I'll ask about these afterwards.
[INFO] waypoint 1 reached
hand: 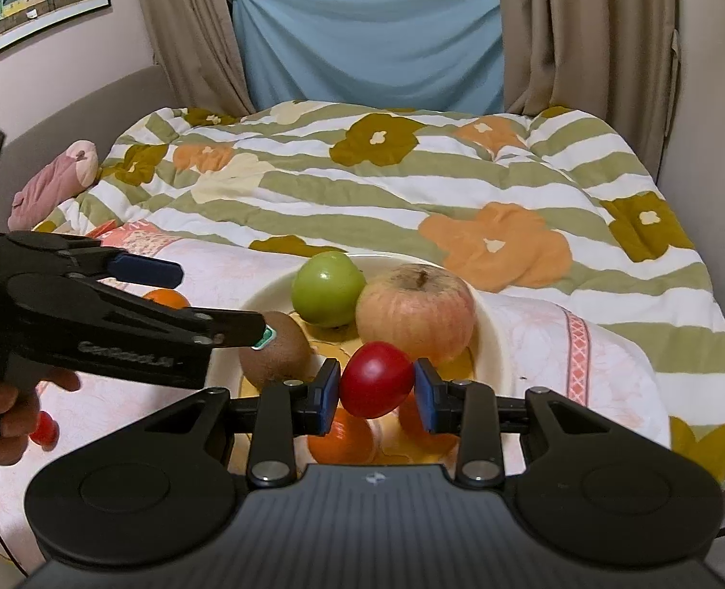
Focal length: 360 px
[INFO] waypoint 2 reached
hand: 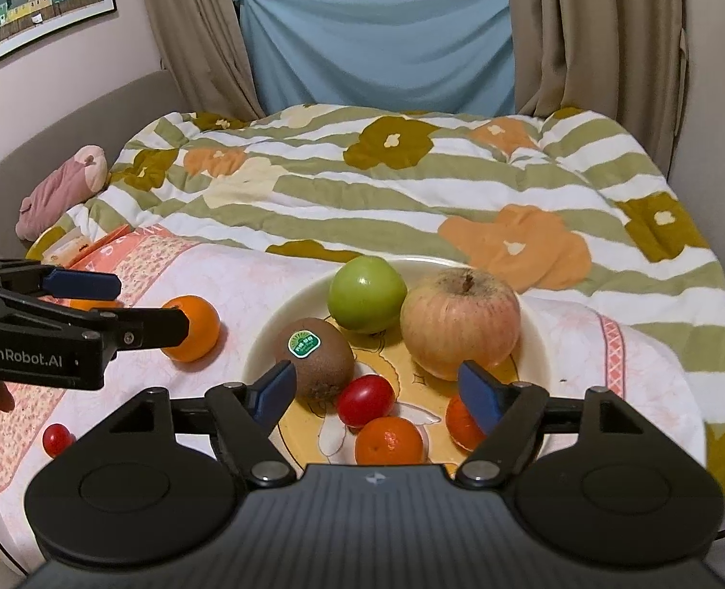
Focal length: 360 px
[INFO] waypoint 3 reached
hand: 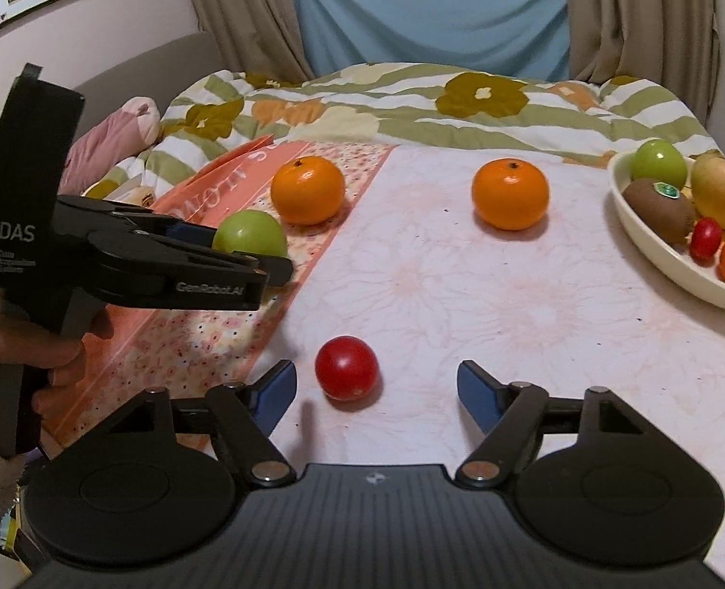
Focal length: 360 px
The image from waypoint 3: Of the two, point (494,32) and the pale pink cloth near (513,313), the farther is point (494,32).
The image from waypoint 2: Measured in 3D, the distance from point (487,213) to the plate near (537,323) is 0.497m.
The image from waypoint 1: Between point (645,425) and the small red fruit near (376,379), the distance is 0.187m.
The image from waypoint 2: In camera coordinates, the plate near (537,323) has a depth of 0.214m.
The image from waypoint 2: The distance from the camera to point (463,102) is 1.234m.
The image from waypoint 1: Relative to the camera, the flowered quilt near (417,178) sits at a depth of 0.738m.
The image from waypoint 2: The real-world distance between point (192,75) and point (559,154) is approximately 1.570m.
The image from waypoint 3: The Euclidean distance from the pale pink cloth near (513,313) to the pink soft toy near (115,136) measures 1.083m.
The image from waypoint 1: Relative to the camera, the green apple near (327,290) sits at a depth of 0.247m.
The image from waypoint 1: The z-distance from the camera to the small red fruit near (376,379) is 0.132m.
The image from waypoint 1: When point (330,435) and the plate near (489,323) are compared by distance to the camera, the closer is point (330,435).
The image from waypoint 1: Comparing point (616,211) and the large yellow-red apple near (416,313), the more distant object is point (616,211).
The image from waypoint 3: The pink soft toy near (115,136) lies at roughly 0.769m from the camera.
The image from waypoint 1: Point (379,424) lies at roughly 0.212m from the camera.
